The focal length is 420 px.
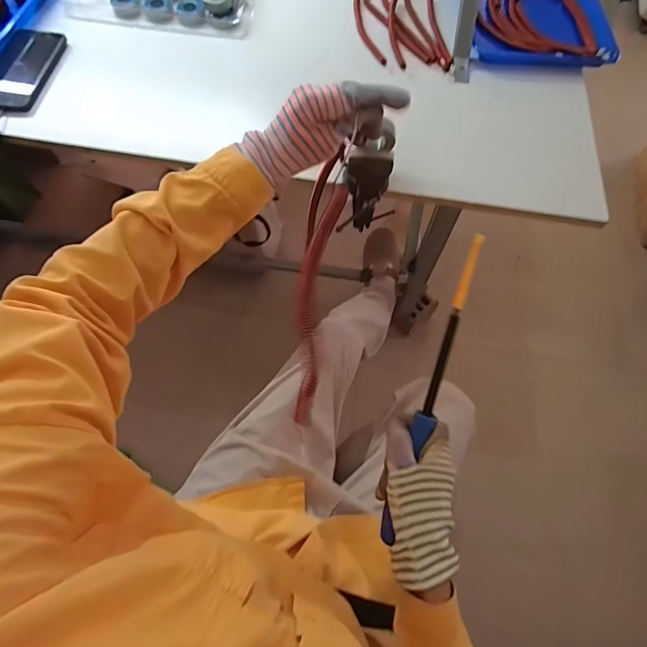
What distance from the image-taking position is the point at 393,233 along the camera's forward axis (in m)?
1.05

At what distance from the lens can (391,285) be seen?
41.02 inches

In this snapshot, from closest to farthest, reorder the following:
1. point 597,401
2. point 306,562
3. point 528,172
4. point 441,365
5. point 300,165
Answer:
point 300,165 → point 441,365 → point 306,562 → point 528,172 → point 597,401

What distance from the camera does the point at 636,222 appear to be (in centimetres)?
140.2

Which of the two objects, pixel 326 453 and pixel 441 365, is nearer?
pixel 441 365

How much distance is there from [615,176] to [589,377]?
0.72 meters

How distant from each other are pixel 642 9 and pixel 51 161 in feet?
8.04

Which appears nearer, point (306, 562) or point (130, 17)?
point (306, 562)

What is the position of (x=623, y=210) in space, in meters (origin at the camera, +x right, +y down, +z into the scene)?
(1.083, -0.409, 1.412)

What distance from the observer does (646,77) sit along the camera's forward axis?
5.592 feet

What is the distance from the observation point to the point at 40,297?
1.035ft

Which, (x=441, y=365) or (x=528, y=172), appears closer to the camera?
(x=441, y=365)

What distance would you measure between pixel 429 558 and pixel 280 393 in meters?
0.32

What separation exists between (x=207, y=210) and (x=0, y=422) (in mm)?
199

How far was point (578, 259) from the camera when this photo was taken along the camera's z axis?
1450 mm

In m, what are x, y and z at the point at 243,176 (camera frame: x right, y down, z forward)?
(-0.065, -0.126, 0.352)

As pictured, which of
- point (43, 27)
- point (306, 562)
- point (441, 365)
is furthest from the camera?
point (43, 27)

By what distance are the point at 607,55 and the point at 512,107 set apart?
0.568 feet

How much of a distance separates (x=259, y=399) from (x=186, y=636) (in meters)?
0.42

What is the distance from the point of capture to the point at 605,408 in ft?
4.31

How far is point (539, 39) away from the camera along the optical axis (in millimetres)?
625

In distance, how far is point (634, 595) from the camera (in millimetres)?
1171

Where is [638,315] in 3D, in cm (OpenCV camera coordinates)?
(101.9, -2.9, 129.2)
